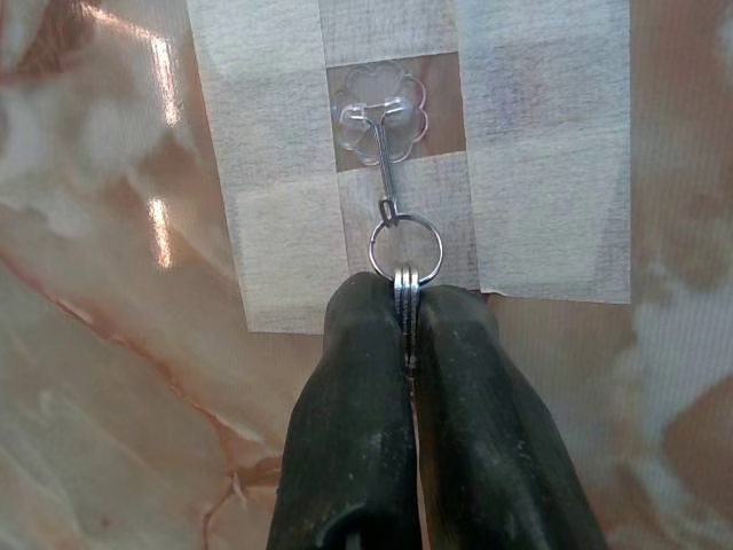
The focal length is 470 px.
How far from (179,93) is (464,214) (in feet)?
0.275

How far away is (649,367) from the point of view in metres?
0.115

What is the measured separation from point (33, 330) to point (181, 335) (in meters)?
0.067

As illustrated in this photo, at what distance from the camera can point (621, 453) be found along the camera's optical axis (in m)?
0.124

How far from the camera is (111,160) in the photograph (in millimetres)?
140

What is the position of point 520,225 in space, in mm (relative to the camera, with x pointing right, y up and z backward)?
(36, 12, -112)

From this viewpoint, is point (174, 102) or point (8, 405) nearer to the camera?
point (174, 102)

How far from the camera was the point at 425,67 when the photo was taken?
107 millimetres

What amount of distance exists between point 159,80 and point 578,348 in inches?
5.23

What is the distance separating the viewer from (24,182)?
0.152 m

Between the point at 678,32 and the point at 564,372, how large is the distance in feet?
0.264

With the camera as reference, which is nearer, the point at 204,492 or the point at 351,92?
the point at 351,92

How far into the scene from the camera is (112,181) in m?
0.142

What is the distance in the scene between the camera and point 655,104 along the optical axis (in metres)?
0.098

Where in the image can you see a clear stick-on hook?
[383,114]

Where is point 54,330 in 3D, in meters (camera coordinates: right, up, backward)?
(-0.117, -0.021, -0.170)

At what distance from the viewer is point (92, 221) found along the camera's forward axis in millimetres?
149

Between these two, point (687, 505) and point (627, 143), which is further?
point (687, 505)
